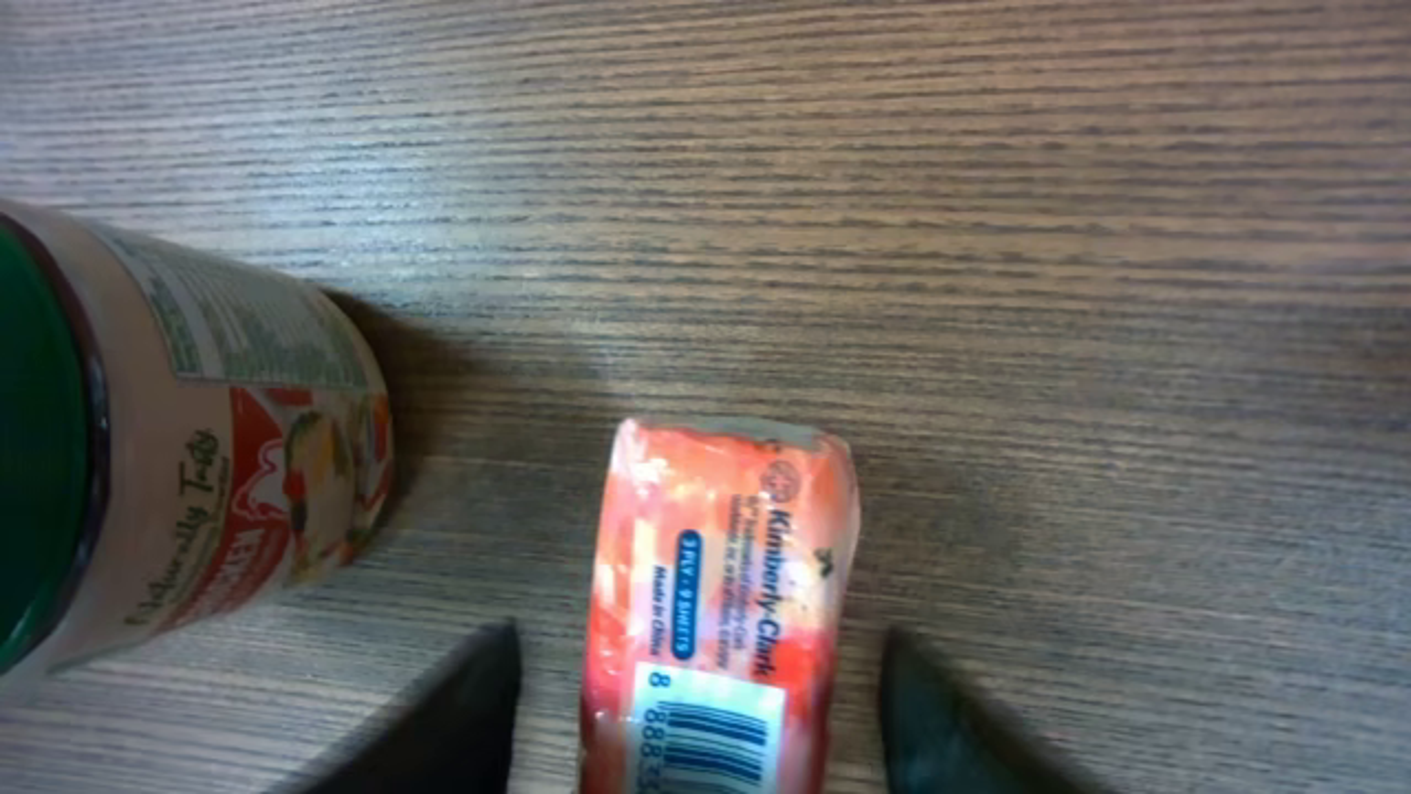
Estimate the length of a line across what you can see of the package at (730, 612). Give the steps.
Actual size ≈ 2.7 cm
Edge pixels: (591, 598), (836, 624)
Size in the image = √((836 − 591)² + (624 − 598)²) = 246 px
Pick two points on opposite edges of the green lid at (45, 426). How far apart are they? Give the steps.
Actual size ≈ 4.1 cm
Edge pixels: (45, 279), (45, 631)
Size in the image = 631 − 279 = 352 px
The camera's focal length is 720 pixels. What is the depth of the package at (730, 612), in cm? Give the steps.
Depth = focal length × actual size ÷ size in the image = 720 × 2.7 ÷ 246 = 7.9 cm
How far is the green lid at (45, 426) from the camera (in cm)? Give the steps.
Depth = focal length × actual size ÷ size in the image = 720 × 4.1 ÷ 352 = 8.4 cm
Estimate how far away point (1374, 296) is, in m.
0.111
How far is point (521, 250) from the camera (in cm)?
13.9
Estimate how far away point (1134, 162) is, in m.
0.118
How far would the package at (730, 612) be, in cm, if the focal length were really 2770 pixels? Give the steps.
Depth = focal length × actual size ÷ size in the image = 2770 × 2.7 ÷ 246 = 30.4 cm
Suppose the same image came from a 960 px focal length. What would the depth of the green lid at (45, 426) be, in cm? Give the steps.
Depth = focal length × actual size ÷ size in the image = 960 × 4.1 ÷ 352 = 11.2 cm
